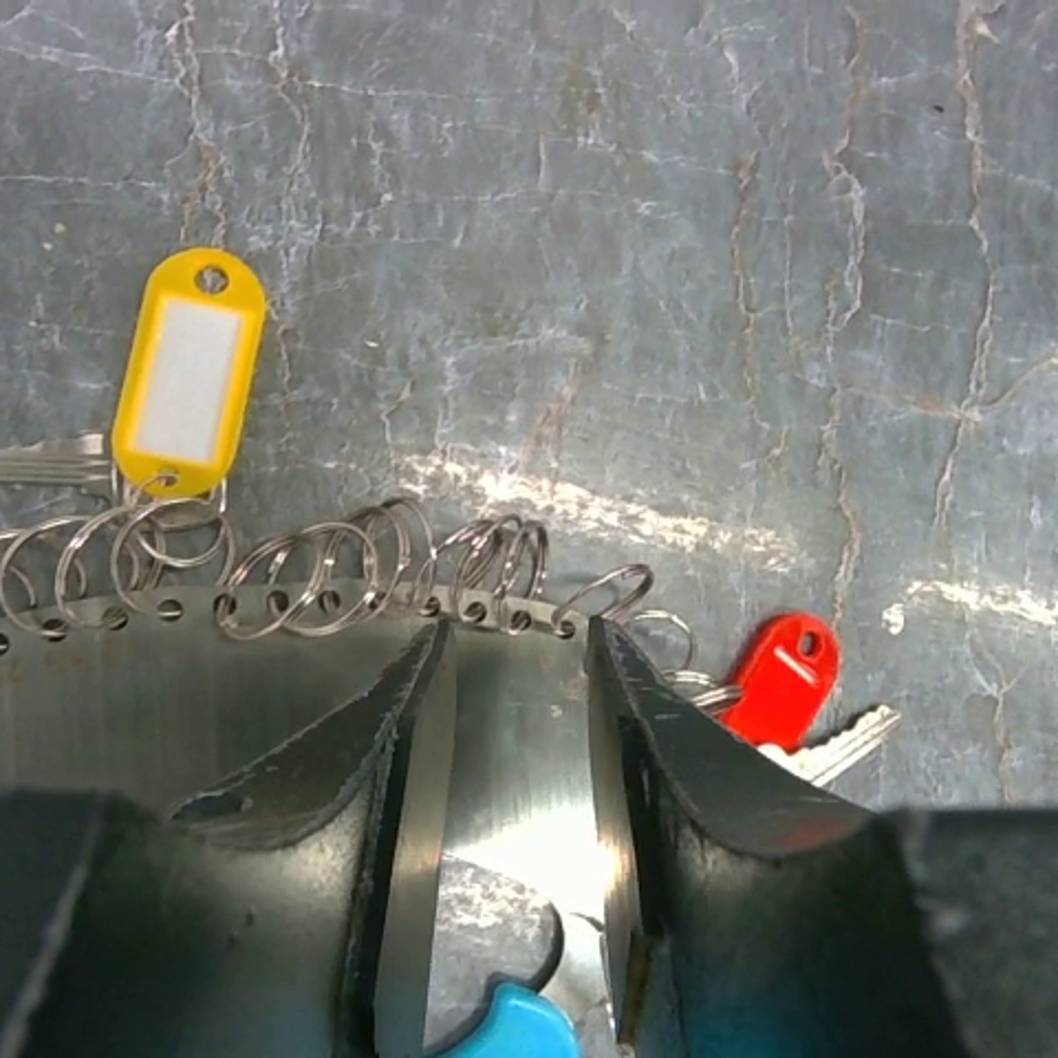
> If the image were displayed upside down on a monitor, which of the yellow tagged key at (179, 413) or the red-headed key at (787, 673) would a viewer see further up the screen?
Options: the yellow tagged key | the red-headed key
the red-headed key
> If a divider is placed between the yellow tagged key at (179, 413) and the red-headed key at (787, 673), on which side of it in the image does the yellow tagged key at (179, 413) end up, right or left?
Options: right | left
left
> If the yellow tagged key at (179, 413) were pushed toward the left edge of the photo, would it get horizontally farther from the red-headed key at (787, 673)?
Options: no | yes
yes
